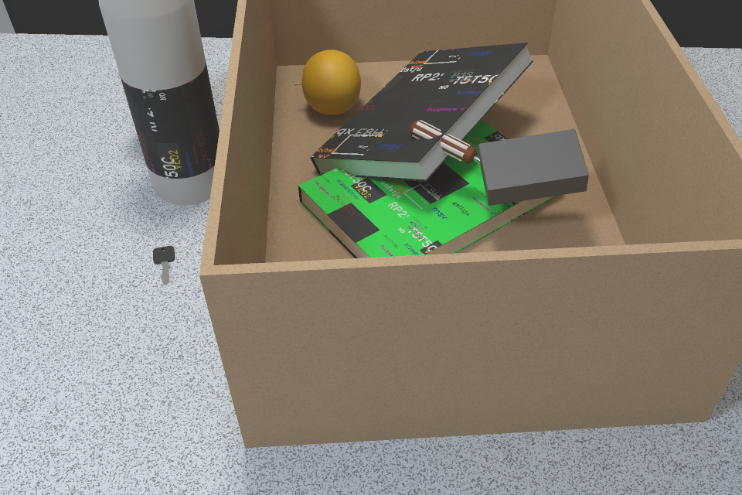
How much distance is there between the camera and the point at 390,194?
2.691ft

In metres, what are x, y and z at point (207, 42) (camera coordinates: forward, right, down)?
(1.100, -0.241, -0.301)

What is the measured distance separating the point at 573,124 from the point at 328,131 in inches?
12.16

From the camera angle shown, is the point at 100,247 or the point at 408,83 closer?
the point at 100,247

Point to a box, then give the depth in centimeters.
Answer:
(532, 167), 74.2 centimeters

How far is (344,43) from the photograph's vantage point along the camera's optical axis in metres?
1.030

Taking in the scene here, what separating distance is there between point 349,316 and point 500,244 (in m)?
0.324

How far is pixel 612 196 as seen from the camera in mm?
828

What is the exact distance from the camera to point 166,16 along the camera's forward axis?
2.281 feet

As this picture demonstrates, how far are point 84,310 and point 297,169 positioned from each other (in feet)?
0.954

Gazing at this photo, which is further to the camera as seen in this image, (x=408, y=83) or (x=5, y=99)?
(x=5, y=99)

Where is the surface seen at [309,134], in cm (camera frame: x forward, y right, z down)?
(93.9, -7.7, -14.2)

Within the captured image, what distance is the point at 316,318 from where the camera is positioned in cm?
51.9

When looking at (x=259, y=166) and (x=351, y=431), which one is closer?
(x=351, y=431)

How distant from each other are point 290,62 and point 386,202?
340 mm

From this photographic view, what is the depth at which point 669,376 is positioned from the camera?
1.955ft

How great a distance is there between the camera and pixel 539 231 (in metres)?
0.813

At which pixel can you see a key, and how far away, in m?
(164, 261), 0.790 m

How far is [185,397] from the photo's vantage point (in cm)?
67.5
